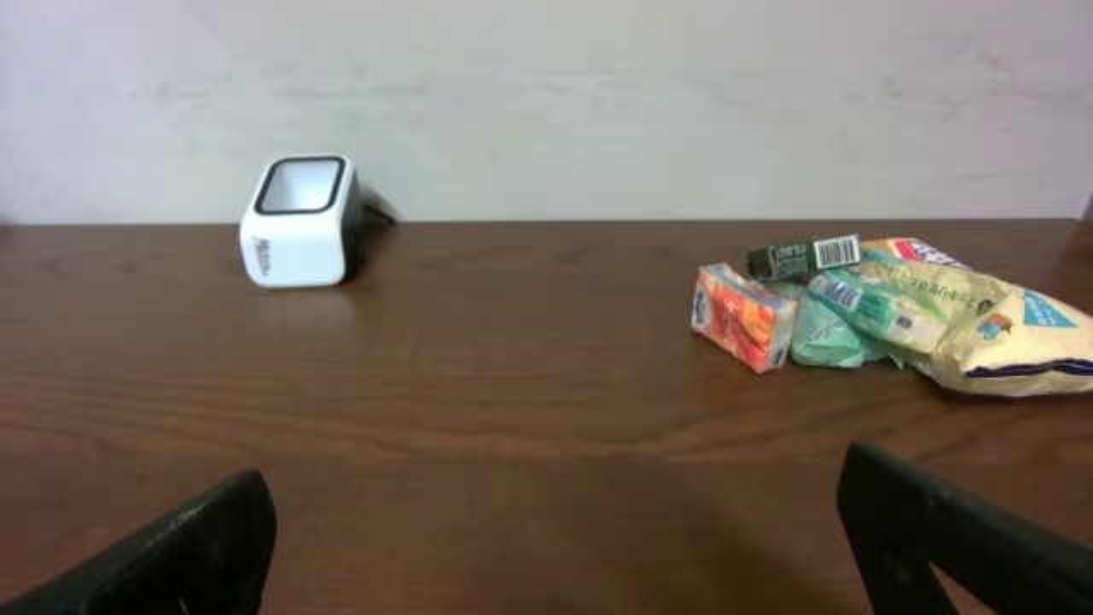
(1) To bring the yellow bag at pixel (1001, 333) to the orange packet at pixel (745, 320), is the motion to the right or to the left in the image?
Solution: Left
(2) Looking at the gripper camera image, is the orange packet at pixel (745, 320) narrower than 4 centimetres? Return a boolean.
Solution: False
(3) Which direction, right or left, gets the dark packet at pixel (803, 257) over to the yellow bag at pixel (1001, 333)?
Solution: Right
